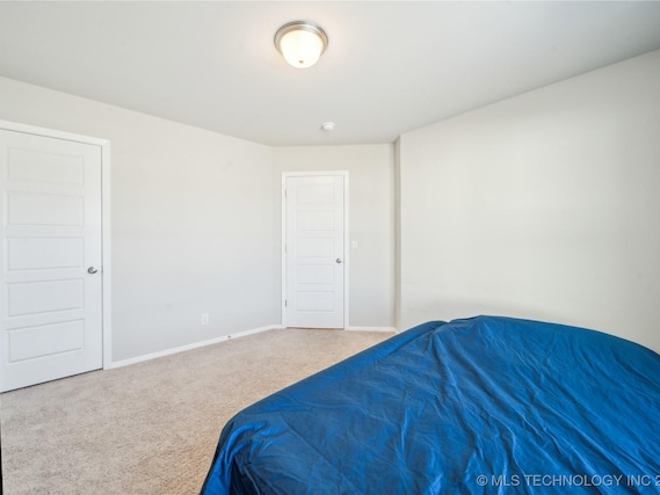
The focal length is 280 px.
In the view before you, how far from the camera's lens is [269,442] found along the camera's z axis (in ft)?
2.79

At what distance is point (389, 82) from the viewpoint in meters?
2.27

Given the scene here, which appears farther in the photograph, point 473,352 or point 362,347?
point 362,347

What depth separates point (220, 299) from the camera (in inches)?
132

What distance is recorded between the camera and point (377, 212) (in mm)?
3711

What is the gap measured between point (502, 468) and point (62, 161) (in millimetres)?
3416

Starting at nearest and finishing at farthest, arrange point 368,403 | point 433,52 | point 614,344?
point 368,403
point 614,344
point 433,52

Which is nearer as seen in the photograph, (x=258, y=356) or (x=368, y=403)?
(x=368, y=403)

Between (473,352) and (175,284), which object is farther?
(175,284)

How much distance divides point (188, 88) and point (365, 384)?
8.37ft

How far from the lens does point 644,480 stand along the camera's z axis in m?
0.75

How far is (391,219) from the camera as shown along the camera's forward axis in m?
3.69

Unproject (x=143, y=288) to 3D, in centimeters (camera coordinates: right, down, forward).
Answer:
(-188, 41, 278)

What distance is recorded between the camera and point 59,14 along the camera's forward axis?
1.50 meters

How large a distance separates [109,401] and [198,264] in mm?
1482

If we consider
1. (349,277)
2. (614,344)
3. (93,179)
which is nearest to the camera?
(614,344)

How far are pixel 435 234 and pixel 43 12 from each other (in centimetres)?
332

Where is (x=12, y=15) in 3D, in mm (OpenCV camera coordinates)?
(-1776, -1295, 1507)

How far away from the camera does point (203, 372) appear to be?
2.52 meters

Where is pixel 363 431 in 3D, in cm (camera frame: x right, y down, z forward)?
(10, 59, 91)

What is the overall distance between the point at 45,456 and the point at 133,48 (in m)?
2.50

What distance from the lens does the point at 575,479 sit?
0.75 metres

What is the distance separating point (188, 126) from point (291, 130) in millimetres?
1125
